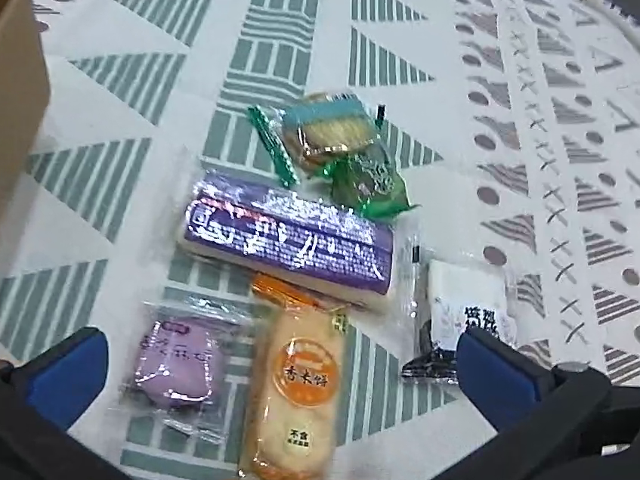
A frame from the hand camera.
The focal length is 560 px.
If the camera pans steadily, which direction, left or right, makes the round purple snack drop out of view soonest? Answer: right
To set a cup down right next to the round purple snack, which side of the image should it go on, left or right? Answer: left
